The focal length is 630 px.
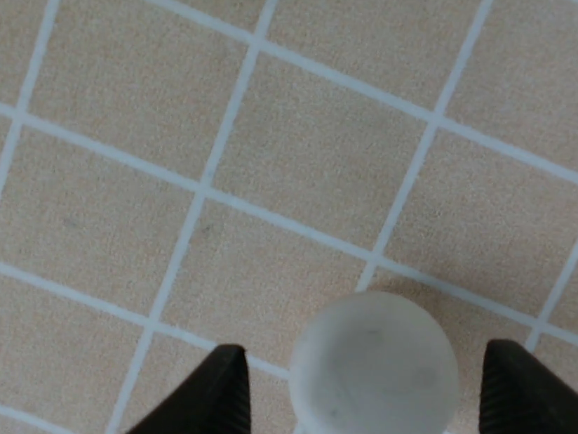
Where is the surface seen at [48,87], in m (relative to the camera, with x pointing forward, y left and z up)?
(0.162, 0.058, 0.031)

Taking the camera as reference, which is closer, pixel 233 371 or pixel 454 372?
pixel 233 371

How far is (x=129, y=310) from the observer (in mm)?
172

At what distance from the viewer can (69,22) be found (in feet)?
0.52

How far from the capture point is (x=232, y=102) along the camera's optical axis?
15.9cm

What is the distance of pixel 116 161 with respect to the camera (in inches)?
6.46

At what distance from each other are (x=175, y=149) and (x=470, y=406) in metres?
0.10

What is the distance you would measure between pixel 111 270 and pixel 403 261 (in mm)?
76

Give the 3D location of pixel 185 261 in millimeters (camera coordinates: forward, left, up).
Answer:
(168, 27, -12)

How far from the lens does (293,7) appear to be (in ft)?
0.50

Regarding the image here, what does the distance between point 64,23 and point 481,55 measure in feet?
0.33

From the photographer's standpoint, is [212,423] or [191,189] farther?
[191,189]

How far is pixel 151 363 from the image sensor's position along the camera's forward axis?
17.5cm

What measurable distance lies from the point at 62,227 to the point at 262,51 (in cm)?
6.8

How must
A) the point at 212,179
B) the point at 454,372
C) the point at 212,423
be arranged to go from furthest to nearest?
the point at 212,179 > the point at 454,372 > the point at 212,423

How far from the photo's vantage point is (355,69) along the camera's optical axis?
155 millimetres

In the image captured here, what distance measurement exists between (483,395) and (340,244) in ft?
0.20

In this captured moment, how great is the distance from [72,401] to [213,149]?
0.261 feet

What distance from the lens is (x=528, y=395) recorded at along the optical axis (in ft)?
0.29

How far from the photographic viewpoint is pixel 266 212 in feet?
0.54

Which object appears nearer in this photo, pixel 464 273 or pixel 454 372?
pixel 454 372

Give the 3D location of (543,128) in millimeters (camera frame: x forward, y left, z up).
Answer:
(154, -63, 22)

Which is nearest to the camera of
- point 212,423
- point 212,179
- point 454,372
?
point 212,423
